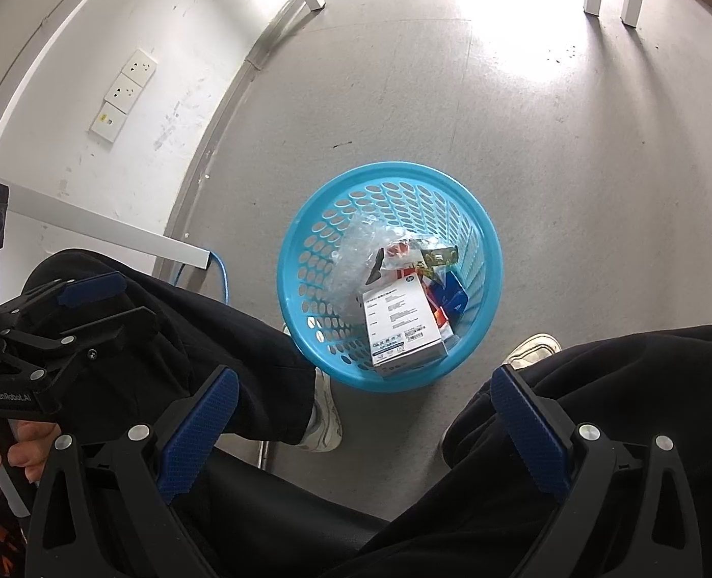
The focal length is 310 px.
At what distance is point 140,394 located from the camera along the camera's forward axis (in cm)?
18.3

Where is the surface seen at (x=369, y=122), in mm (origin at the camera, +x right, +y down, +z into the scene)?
(29, -383, 652)

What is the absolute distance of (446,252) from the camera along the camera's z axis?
1.431 ft

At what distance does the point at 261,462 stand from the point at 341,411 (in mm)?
243

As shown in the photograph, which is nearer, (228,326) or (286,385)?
(228,326)

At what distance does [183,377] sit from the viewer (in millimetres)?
241

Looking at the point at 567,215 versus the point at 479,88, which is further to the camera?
the point at 479,88

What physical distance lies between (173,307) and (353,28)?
96.9 cm

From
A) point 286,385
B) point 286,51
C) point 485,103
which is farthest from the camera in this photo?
point 286,51

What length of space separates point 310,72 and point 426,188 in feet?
2.251

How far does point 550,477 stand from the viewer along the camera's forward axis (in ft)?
0.198

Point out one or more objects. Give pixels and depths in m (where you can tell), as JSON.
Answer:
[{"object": "perforated wall", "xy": [316, 266], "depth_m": 0.429}, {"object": "crumpled clear plastic bag", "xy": [362, 250]}]

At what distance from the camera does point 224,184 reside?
78.0cm

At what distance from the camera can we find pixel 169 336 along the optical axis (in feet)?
0.794

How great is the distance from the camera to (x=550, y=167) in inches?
19.61

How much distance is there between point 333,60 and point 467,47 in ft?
1.257

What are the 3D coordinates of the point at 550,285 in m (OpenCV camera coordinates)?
(0.341, -0.005, 0.475)

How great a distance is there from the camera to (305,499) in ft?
0.681
